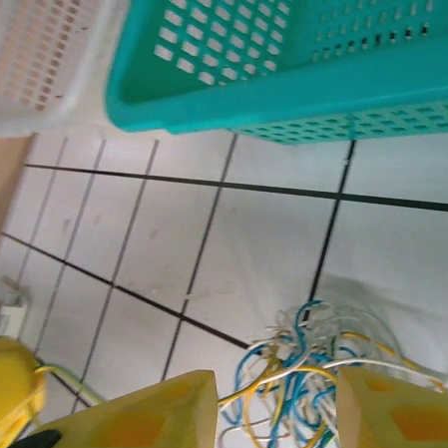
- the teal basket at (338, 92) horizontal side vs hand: Right
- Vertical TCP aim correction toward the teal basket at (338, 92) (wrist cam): Up
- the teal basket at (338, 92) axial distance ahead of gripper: 5.1 cm
